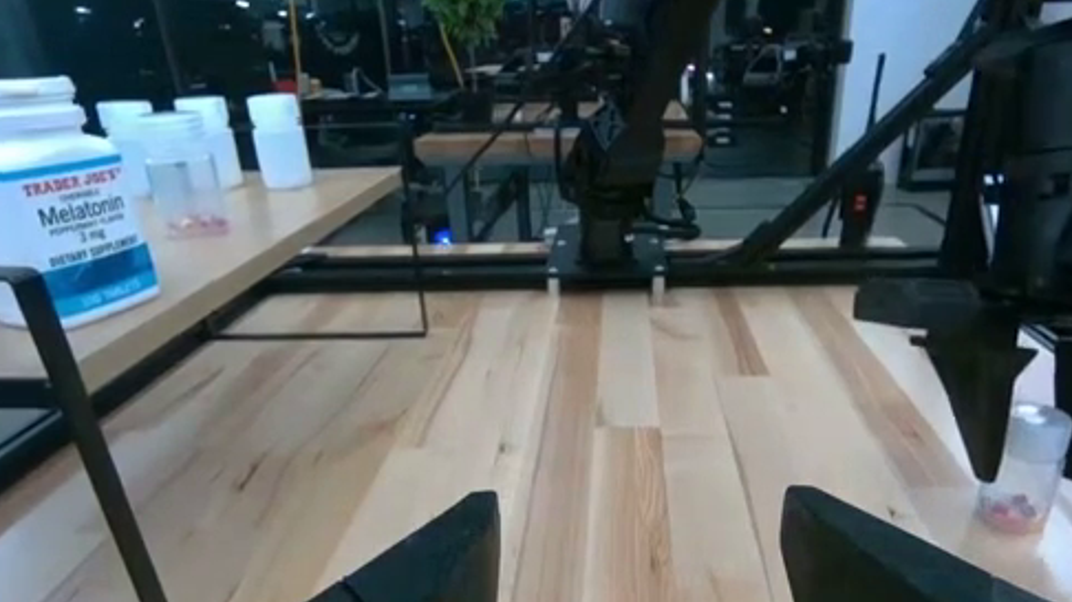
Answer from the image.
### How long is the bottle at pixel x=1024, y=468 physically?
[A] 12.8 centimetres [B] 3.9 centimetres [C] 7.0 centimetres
C

